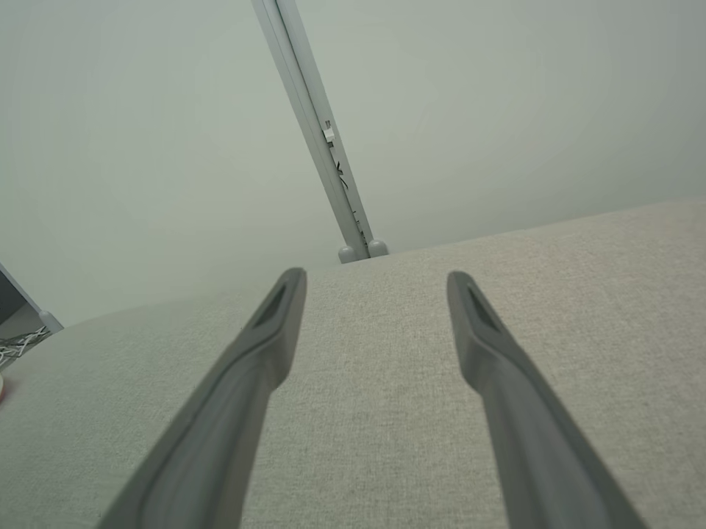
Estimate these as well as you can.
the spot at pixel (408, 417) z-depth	23 centimeters
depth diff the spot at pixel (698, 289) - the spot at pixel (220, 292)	-28 centimeters
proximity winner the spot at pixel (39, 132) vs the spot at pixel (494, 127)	the spot at pixel (494, 127)
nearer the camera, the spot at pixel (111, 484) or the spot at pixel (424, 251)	the spot at pixel (111, 484)
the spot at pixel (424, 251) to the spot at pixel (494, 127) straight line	31 centimeters
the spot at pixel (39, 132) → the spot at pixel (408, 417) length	97 centimeters
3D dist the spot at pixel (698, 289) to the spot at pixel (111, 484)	46 centimeters
